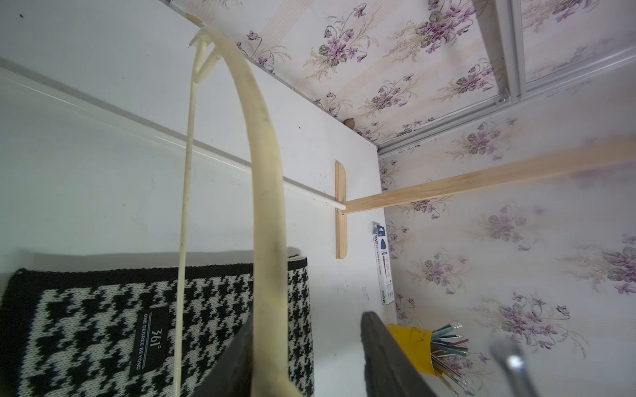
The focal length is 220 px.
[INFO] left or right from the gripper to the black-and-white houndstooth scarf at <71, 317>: left
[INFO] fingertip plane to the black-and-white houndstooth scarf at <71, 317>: 6.8 centimeters
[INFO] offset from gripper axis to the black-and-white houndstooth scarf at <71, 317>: 21.5 centimeters to the left, 9.2 centimeters down
